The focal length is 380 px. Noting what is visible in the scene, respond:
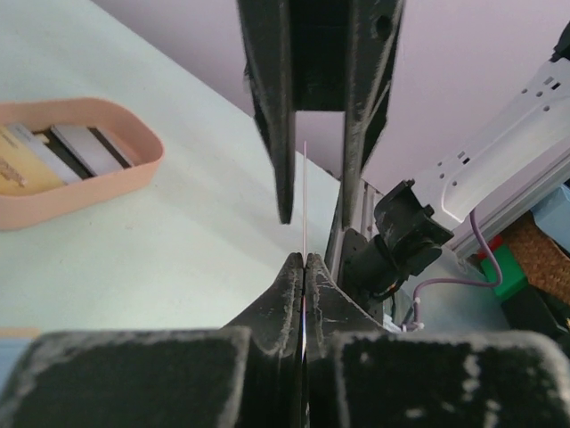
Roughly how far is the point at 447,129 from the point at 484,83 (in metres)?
0.099

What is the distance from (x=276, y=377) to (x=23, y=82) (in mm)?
503

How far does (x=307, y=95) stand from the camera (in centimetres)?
20.2

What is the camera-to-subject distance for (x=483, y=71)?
2.083 ft

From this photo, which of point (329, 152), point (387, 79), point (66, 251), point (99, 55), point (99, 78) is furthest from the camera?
point (329, 152)

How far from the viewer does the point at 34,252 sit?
306 mm

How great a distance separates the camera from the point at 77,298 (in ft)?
0.983

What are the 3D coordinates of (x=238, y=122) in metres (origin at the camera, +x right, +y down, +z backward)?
(-0.078, -0.154, -0.653)

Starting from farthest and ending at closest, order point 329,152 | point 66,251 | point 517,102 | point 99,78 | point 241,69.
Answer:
point 329,152 > point 241,69 > point 99,78 > point 517,102 > point 66,251

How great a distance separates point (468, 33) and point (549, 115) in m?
0.336

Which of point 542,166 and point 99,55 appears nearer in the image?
point 99,55

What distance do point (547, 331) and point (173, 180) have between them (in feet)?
2.123

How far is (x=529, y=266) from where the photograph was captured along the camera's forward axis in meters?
0.694

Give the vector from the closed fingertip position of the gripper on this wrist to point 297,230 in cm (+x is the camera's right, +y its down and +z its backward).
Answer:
(1.0, 0.5, -38.3)

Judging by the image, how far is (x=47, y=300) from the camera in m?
0.287

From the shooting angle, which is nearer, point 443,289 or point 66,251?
point 66,251

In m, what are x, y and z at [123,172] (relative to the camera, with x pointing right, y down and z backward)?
(-0.146, -0.038, -0.356)

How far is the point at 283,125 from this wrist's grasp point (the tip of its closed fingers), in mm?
56

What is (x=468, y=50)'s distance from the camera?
0.623 meters

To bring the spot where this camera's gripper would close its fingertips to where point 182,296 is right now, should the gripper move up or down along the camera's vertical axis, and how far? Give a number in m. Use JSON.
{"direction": "down", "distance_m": 0.056}

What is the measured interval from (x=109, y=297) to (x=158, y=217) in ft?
0.359

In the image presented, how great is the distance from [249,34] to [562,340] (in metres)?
0.739

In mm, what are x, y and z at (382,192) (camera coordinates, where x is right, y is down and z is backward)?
(206, -46, -793)

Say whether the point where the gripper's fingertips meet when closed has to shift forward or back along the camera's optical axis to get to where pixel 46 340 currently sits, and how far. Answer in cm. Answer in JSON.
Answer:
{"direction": "back", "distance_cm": 11.4}

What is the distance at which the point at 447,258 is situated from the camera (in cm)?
74.9

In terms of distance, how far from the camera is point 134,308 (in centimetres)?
31.9

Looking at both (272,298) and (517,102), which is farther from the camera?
(517,102)
